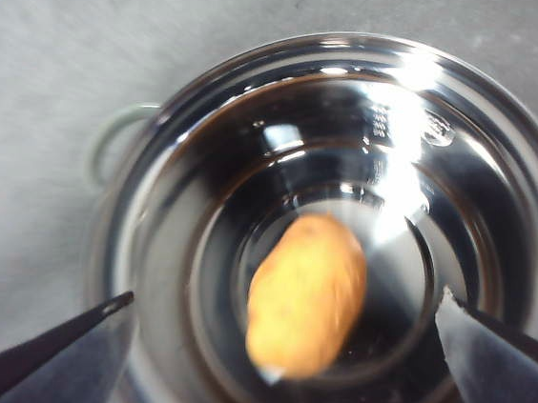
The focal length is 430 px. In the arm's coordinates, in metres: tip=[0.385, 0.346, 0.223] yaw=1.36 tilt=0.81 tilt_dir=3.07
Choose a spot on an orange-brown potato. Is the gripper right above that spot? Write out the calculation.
Orange-brown potato: pixel (305, 293)
Going straight down, the gripper lands at: (314, 348)
Error right in the image ≈ -0.004 m
Error up in the image ≈ 0.027 m
Image right, in the arm's axes = (cos(yaw), sin(yaw)) = (cos(1.36), sin(1.36)) = (0.209, 0.978)
Image up, in the arm's axes = (-sin(yaw), cos(yaw)) = (-0.978, 0.209)
Move = error right × image right + error up × image up = -0.004 × (0.209, 0.978) + 0.027 × (-0.978, 0.209) = (-0.027, 0.002) m
Target = tip + move = (0.385, 0.346) + (-0.027, 0.002) = (0.358, 0.348) m
Distance to move = √((-0.027)² + 0.002²) = 0.027 m
Lined up (within 0.02 m)? 0.027 ≥ 0.02, so no
